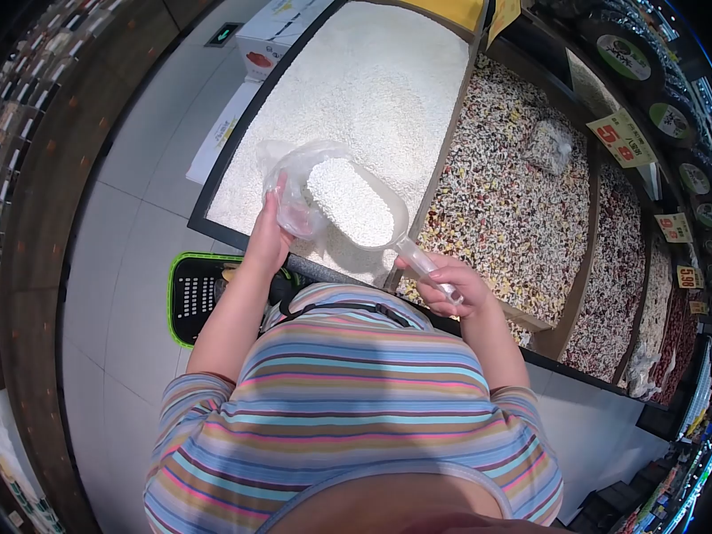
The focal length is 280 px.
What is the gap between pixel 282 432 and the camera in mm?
172

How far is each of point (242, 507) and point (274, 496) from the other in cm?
2.7

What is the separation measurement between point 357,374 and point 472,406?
0.12 metres

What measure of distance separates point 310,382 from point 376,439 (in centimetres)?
7.8

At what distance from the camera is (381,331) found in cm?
28.6

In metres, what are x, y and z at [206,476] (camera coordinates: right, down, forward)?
(-0.106, 0.150, 0.131)

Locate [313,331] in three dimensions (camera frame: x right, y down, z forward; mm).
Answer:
(-42, 63, 263)

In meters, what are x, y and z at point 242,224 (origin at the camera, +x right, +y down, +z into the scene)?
(-0.211, -0.080, 0.475)

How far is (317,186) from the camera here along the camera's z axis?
38.7 cm

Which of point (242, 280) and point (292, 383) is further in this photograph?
point (242, 280)

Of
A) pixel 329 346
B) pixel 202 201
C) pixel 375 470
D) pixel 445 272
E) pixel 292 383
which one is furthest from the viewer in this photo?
pixel 202 201

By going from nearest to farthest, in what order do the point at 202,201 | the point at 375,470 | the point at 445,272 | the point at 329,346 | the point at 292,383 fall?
the point at 375,470 < the point at 292,383 < the point at 329,346 < the point at 445,272 < the point at 202,201

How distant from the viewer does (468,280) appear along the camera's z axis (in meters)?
0.34

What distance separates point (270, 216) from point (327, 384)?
236 millimetres

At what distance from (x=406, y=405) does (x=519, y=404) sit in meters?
0.19

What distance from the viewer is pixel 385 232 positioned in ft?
1.34

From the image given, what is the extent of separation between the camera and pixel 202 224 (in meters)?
0.46

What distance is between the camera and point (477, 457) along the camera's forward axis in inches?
6.17

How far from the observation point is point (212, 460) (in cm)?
14.3

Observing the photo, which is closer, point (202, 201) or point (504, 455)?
point (504, 455)

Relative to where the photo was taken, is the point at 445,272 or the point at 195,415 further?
the point at 445,272

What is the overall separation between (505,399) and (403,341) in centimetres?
17.9

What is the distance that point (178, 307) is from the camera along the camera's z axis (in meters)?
0.90
